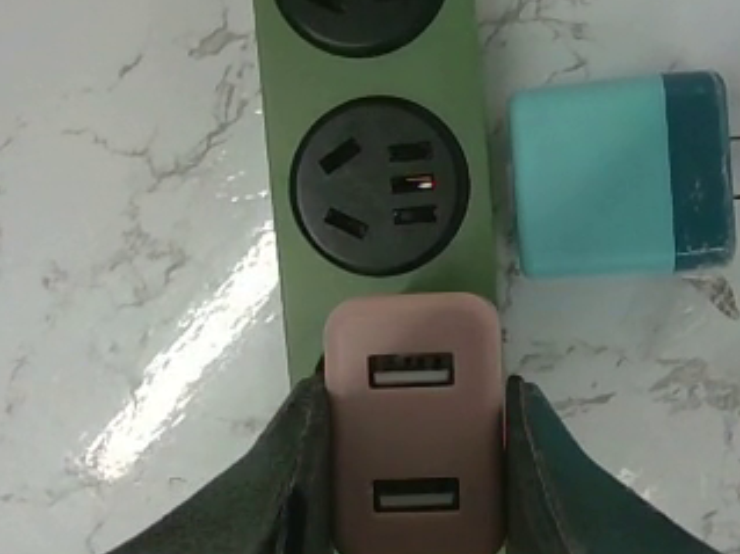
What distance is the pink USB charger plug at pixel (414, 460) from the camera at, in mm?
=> Approx. 129 millimeters
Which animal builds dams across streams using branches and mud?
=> The beaver
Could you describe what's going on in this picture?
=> Dark gripper fingers are on either side of a pink block with two USB ports, over a green power strip with black round sockets. A teal block with a darker end lies to the right. Everything is on a pale, marbled surface with a bright streak of glare on the left.
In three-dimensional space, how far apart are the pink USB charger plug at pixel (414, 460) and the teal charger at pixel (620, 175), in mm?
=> Approx. 84 millimeters
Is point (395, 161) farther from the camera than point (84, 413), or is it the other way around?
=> Point (84, 413)
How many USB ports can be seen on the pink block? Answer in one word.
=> Two
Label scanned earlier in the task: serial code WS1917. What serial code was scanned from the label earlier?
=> WS1917
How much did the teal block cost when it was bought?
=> I can't tell its price from a photo.
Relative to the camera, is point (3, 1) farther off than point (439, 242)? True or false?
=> True
